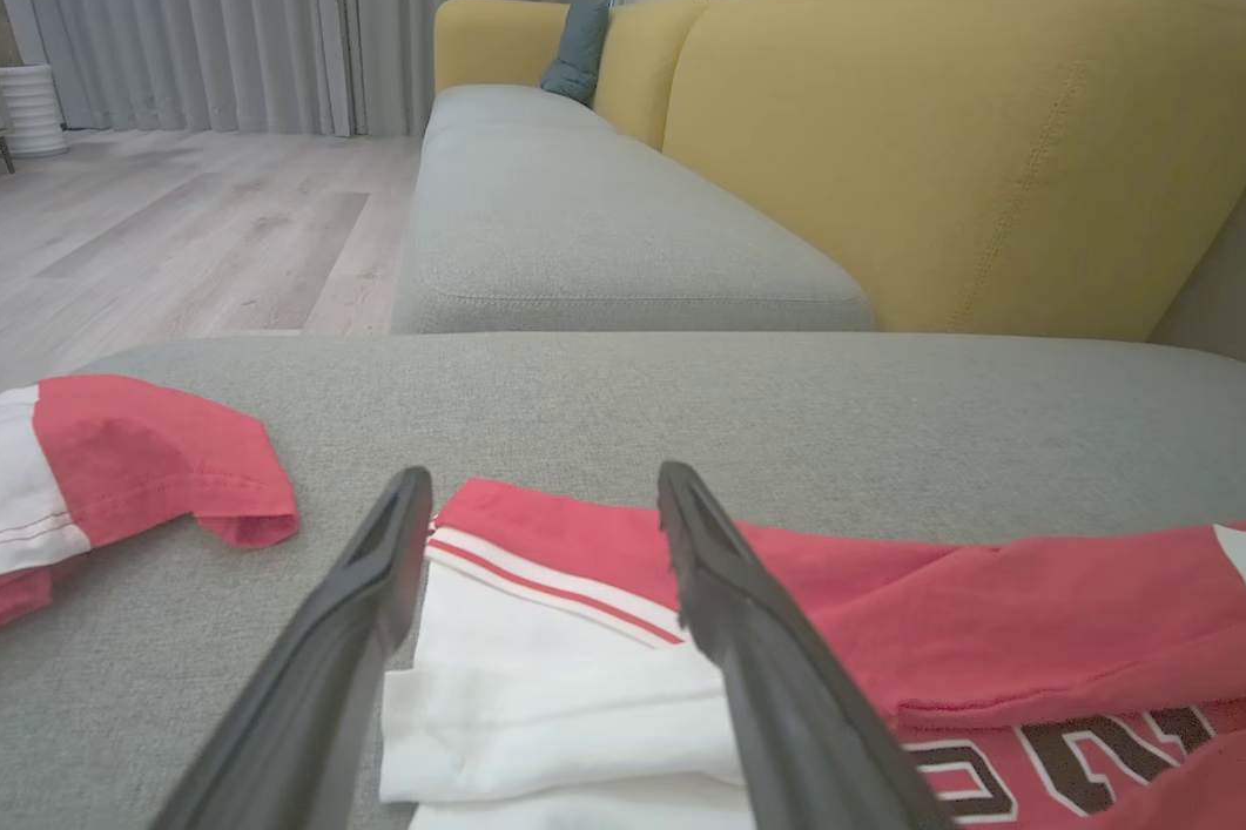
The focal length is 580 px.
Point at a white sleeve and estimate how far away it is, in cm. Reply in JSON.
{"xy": [497, 731], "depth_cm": 17.2}
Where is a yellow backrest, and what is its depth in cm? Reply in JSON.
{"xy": [997, 135], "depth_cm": 56.0}
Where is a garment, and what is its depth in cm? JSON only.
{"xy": [1065, 661], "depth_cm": 19.8}
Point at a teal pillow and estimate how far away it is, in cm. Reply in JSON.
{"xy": [570, 80], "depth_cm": 216.6}
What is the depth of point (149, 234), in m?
1.70
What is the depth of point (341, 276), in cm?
150.6
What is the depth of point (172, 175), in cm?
233.0
